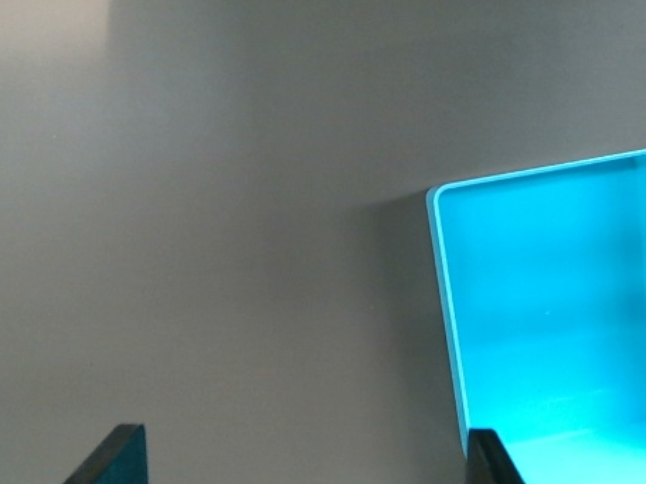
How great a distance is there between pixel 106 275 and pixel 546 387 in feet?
1.528

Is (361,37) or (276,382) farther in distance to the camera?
(276,382)

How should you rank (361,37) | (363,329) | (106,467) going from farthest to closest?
(363,329)
(361,37)
(106,467)

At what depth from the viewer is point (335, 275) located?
21.64 inches

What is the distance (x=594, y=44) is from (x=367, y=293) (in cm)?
32.8

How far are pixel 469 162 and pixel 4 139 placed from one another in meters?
0.452

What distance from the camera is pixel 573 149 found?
1.735 feet

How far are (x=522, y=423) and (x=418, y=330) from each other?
15.5cm

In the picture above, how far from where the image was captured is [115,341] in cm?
56.3

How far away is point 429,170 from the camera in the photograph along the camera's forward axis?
53.5 centimetres

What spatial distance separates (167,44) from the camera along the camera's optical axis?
0.525 m

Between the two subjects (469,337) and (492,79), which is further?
(469,337)

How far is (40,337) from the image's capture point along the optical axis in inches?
22.22

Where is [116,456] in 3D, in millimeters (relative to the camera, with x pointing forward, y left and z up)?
(134, 50, -52)

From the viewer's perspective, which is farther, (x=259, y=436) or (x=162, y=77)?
(x=259, y=436)

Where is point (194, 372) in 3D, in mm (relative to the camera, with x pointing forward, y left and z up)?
(565, 130, -134)

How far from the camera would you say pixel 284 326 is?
557 mm

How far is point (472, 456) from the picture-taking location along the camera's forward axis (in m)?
0.137

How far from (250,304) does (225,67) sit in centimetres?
23.3

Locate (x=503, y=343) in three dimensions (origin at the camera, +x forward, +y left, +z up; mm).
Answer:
(561, -188, -105)

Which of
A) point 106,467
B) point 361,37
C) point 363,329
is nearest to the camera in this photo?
point 106,467

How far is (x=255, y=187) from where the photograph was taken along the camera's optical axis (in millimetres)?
541

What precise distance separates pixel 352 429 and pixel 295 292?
15.7 centimetres
